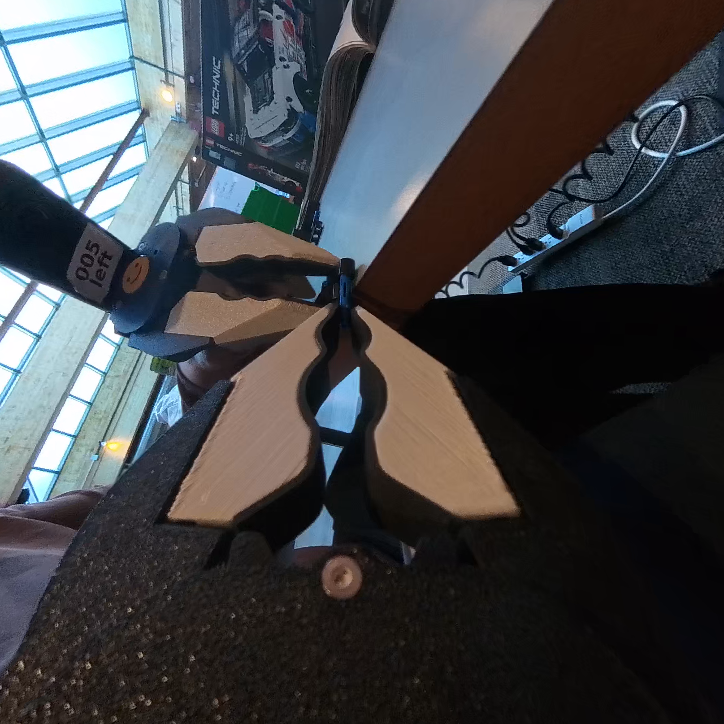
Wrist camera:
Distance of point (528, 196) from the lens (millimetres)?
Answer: I'd estimate 105 mm.
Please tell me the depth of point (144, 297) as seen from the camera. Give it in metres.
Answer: Its depth is about 0.205 m.
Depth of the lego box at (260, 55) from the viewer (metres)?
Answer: It's 0.621 m away.
